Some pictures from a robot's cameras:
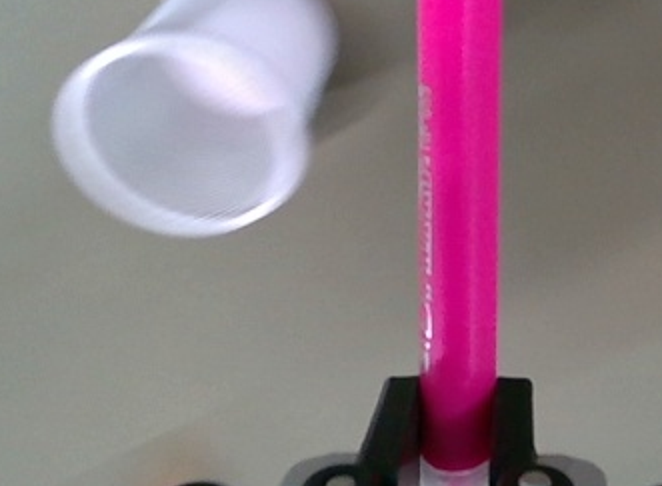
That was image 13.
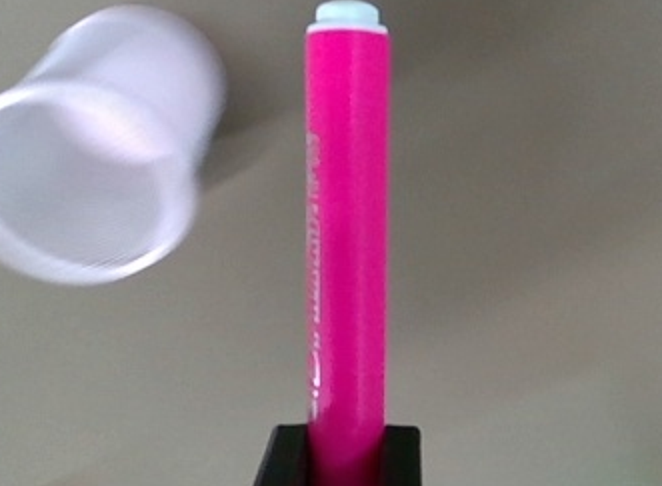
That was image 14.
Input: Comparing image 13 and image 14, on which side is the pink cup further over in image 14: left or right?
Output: left
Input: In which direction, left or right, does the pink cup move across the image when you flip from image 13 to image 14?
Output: left
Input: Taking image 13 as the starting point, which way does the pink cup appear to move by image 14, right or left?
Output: left
